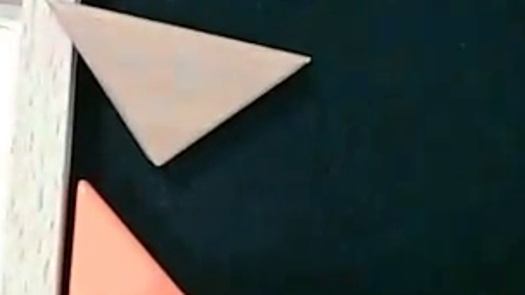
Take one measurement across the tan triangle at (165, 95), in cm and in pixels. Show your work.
Physical size ~ 2.6 cm
Edge pixels: (151, 160), (181, 27)
Size in the image = sqrt((181 - 151)**2 + (160 - 27)**2) = 136 px
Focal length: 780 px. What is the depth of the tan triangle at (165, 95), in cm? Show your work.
Distance from the camera = focal length * physical size / size in the image = 780 * 2.6 / 136 = 14.9 cm
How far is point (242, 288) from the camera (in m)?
0.15
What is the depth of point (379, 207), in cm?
15.1
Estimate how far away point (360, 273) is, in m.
0.15
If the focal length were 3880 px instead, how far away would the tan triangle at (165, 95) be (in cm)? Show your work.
Distance from the camera = focal length * physical size / size in the image = 3880 * 2.6 / 136 = 74.2 cm
